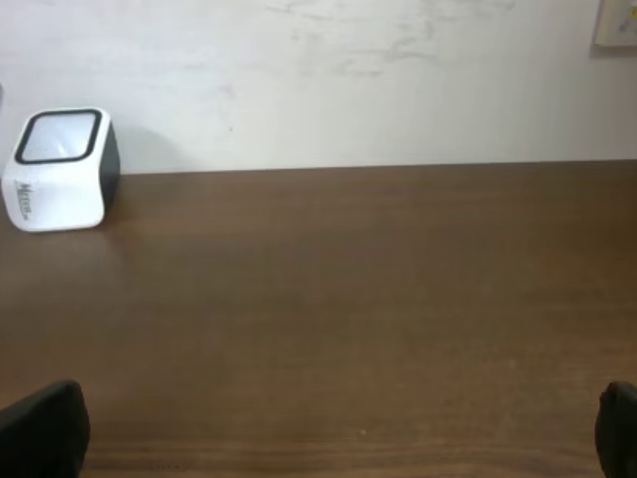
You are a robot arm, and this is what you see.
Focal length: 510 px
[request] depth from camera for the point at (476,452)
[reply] It's 0.280m away.
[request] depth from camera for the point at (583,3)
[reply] It's 0.536m away.
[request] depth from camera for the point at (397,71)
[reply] It's 0.572m away.
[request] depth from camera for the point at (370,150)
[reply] It's 0.622m away.
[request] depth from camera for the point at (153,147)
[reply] It's 0.615m away.
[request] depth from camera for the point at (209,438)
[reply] It's 0.295m away.
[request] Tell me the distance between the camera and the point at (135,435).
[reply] 0.299m or so.
